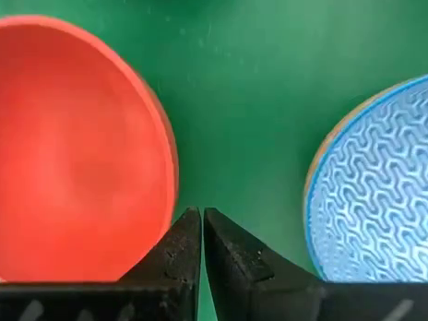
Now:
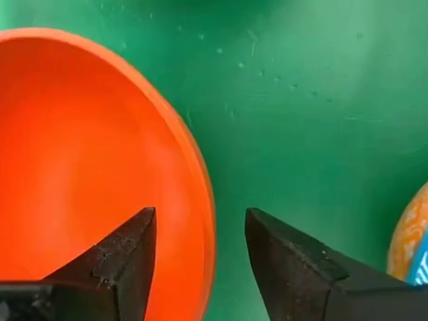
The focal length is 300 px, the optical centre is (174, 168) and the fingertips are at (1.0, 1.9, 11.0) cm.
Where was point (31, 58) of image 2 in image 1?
[27, 43]
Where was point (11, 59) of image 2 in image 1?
[11, 45]
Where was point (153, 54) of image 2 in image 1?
[126, 34]
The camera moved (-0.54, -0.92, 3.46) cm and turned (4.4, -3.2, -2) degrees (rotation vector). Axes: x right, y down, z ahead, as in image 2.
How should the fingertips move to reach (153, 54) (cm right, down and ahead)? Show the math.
In image 1: (126, 34)
Lens distortion: small
Without the rotation = (126, 34) rotated by (-4.4, 3.2, 2) degrees = (148, 60)
Shift in y = 60 − 54 = 6 px, too small to triangulate
Depth by eye ≈ 16.5 cm
Right of the camera = (x − centre x) × depth ÷ focal length = (153 − 174) × 16.5 ÷ 300 = -1.2 cm
Down from the camera = (y − centre y) × depth ÷ focal length = (54 − 168) × 16.5 ÷ 300 = -6.3 cm
From the fingertips = (right, down, depth) − fingertips = (-1.2, -6.3, 16.5) − (1.0, 1.9, 11.0) = (-2.2, -8.2, 5.5) cm
Between the fingers? no
